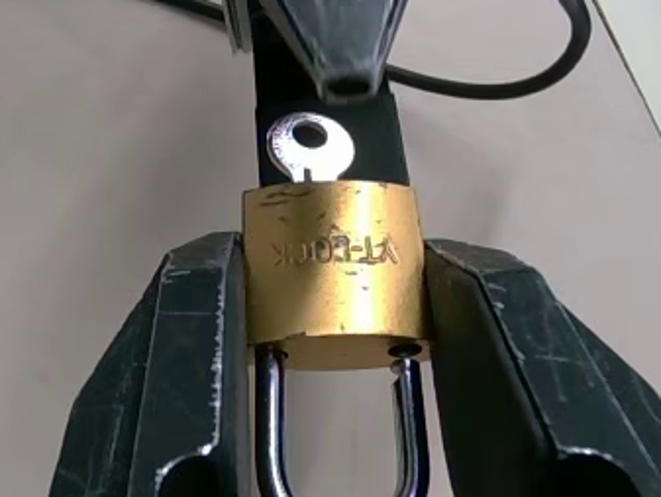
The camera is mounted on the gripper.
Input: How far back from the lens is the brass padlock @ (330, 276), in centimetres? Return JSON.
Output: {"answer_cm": 9.8}
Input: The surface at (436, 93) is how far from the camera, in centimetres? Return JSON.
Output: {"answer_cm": 29.4}
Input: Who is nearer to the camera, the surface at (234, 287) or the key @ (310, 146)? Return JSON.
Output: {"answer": "surface at (234, 287)"}
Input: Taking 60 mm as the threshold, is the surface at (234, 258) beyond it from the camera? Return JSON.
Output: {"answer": true}
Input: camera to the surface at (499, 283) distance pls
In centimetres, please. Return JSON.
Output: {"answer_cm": 8.5}
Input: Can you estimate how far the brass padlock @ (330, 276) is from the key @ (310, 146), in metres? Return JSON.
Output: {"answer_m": 0.032}
